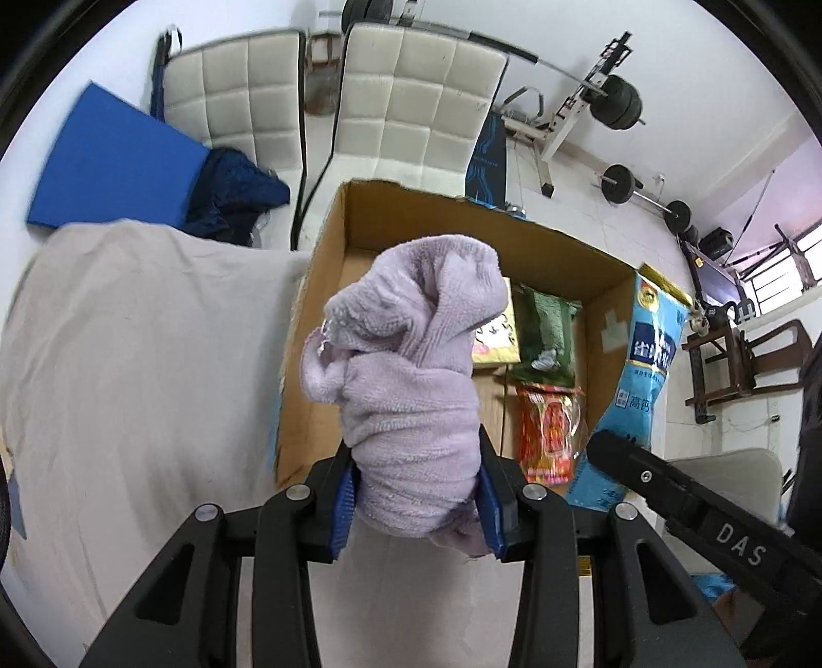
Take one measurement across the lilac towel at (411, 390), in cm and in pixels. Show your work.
True span ≈ 5.2 cm
Endpoints: (302, 382), (476, 396)
Apparent span = √((476 − 302)² + (396 − 382)²) = 175 px
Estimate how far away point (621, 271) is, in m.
0.295
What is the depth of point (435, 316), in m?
0.084
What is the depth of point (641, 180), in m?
1.665
